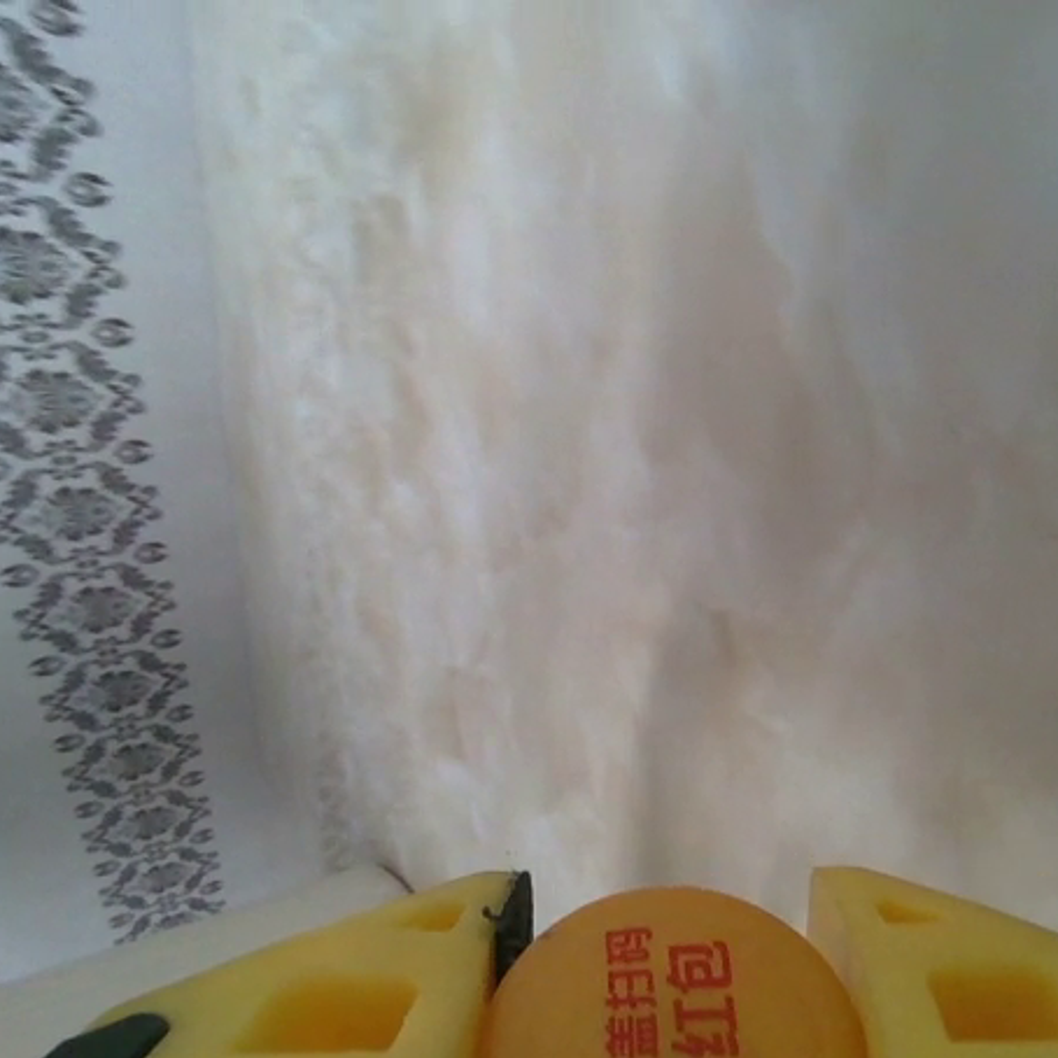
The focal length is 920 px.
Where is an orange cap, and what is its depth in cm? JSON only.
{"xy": [676, 1000], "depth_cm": 7.2}
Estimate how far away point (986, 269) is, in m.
0.095
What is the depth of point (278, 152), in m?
0.278
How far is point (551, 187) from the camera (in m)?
0.160
